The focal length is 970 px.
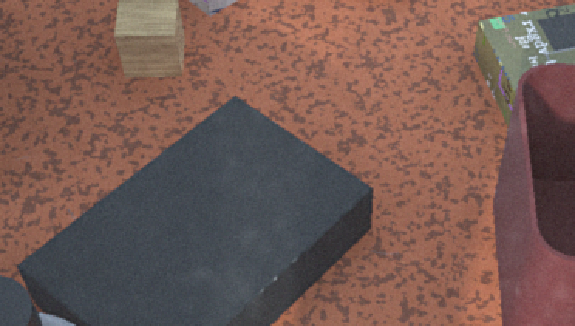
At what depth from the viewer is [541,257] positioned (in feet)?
1.28

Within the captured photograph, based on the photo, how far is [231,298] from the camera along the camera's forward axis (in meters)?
0.44

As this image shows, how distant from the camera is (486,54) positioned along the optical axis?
0.56 metres

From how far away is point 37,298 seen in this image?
0.47 m

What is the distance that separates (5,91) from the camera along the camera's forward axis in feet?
1.89
